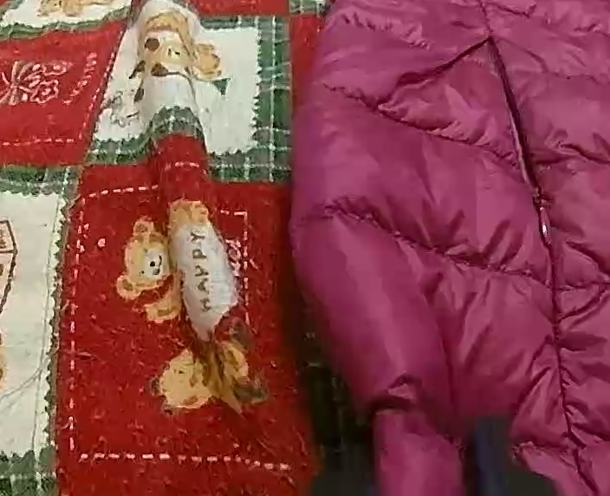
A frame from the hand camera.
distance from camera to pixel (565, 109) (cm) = 17.6
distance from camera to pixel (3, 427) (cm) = 10.8
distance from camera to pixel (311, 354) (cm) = 12.5
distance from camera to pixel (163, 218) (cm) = 14.3
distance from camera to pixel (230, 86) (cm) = 18.3
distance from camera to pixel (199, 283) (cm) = 12.4
